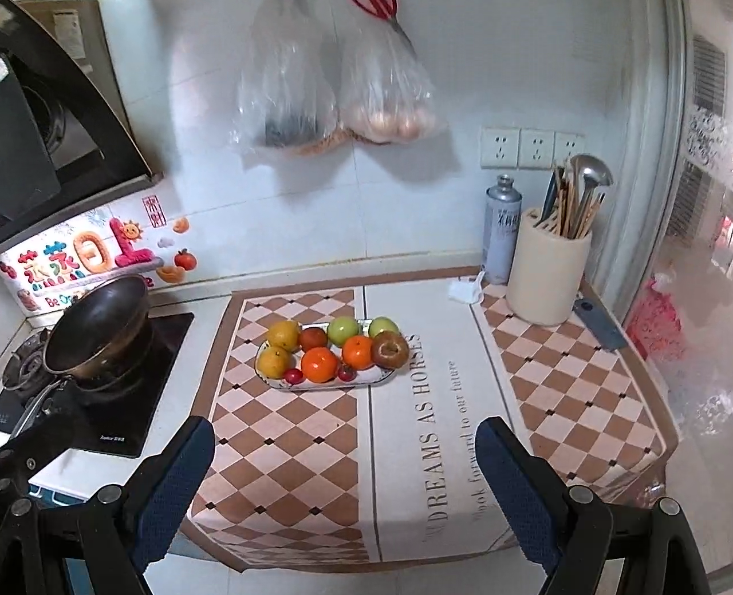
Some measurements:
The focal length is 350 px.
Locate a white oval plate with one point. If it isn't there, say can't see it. [373, 378]
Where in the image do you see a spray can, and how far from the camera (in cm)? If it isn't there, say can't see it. [501, 229], 71.4 centimeters
